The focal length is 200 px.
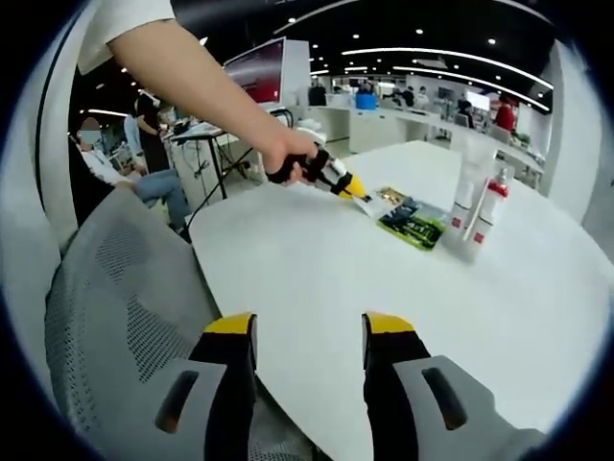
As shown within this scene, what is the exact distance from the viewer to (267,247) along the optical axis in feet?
1.052

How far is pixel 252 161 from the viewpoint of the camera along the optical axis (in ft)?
6.625

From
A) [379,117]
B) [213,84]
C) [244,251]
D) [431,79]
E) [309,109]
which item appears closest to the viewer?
[213,84]

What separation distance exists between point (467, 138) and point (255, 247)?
38.1 centimetres

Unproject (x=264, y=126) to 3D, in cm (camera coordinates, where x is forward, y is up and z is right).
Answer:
(25.9, 14.3, -6.3)

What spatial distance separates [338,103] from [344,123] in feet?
1.857

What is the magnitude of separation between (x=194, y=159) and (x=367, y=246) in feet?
5.415

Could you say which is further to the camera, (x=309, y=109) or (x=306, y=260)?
(x=309, y=109)

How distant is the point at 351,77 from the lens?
4.138m

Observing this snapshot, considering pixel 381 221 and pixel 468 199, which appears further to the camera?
pixel 381 221

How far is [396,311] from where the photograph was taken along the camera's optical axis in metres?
0.213

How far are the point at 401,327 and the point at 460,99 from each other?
6.077 m

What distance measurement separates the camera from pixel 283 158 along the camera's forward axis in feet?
1.057

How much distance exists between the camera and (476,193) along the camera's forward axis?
0.740ft

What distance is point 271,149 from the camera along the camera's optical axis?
0.951 feet

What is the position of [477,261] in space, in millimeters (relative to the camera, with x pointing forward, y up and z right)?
(252, -59, 284)

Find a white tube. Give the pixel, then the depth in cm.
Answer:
(464,204), 23.7 cm

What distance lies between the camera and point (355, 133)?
2762mm
